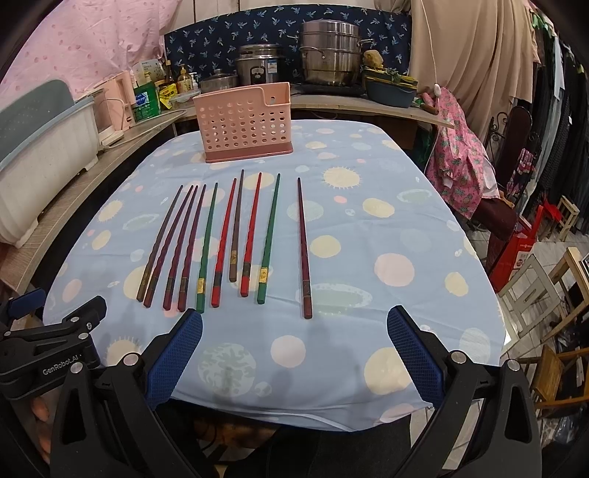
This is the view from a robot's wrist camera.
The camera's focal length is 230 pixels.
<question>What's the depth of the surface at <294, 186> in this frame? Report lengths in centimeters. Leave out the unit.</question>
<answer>35.0</answer>
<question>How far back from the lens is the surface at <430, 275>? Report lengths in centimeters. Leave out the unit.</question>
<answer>22.7</answer>
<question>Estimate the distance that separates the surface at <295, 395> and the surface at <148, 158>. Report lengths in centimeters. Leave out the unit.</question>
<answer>65.7</answer>
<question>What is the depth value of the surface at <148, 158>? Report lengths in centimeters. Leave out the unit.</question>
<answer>50.9</answer>
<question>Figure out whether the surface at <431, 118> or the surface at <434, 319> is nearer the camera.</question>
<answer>surface at <434, 319></answer>
